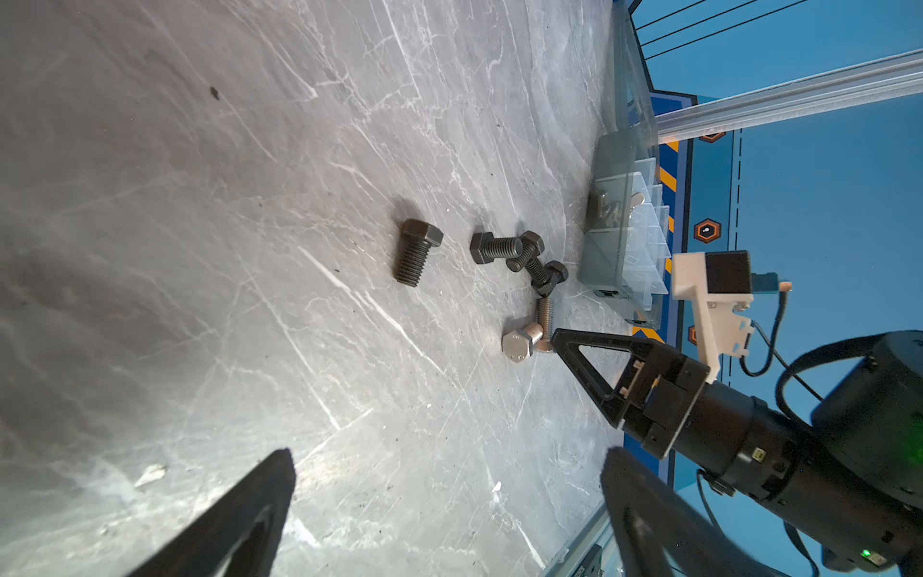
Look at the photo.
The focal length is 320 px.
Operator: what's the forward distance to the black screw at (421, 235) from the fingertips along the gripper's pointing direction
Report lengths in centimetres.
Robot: 10.7
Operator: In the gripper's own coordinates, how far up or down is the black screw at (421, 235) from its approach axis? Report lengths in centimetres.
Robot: 3.0 up
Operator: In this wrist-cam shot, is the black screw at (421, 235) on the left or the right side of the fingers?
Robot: left
